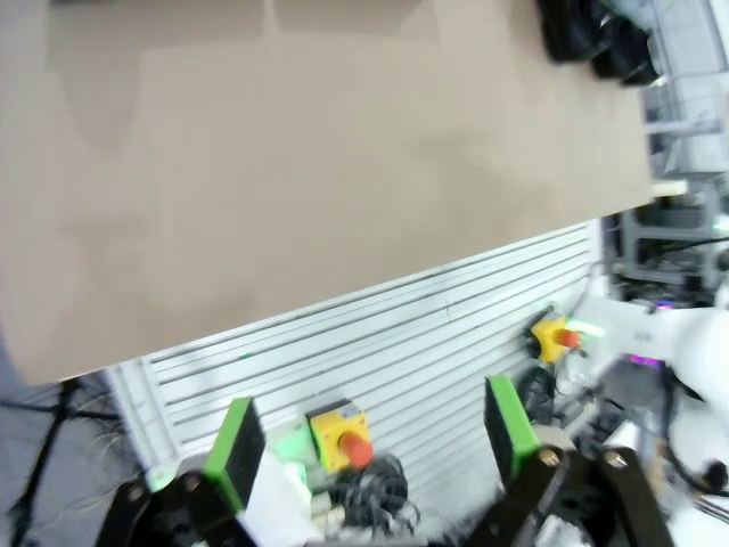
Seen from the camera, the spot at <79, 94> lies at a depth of 0.3 metres.
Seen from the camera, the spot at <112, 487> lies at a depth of 1.1 metres.
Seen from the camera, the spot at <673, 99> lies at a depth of 3.2 metres.
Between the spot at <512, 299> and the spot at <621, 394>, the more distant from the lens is the spot at <621, 394>.
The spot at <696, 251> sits 2.0 metres from the camera.
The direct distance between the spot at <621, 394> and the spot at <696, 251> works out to 1.3 metres.
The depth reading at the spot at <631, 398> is 2.8 metres.
